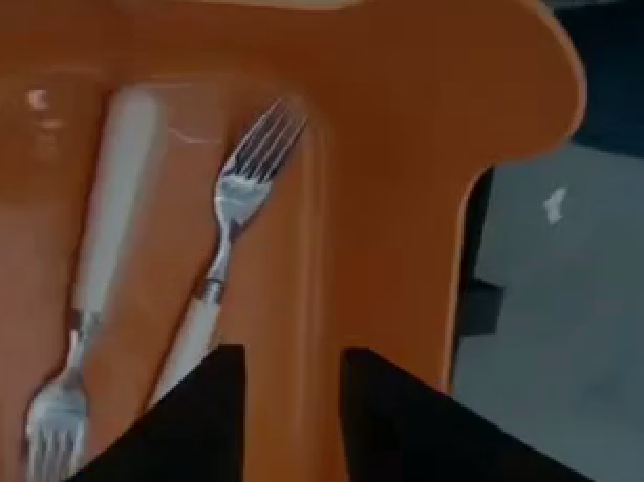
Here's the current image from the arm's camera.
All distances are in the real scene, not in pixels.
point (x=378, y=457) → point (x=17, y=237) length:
20 cm.
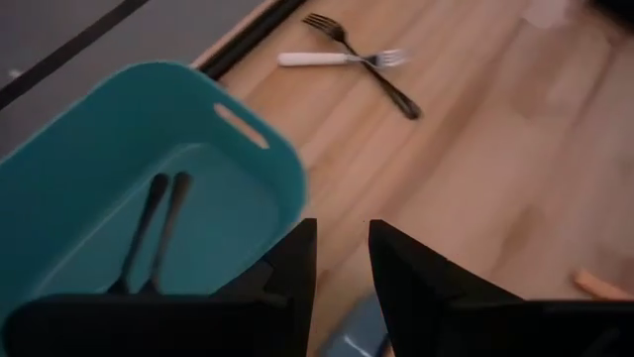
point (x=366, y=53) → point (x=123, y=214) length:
35 cm.
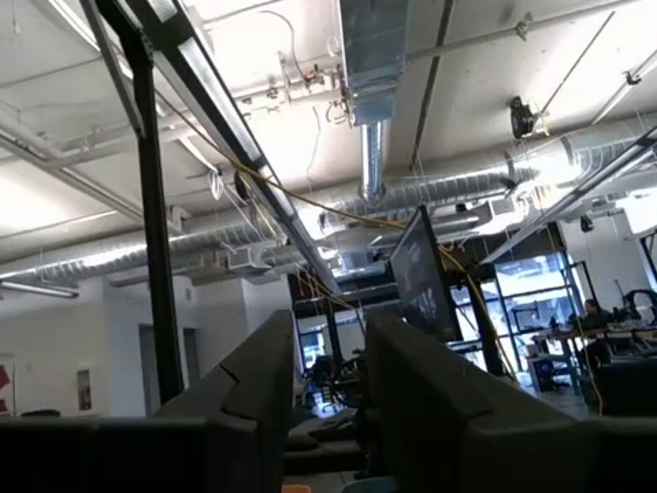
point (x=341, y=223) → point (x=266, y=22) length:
280 cm.
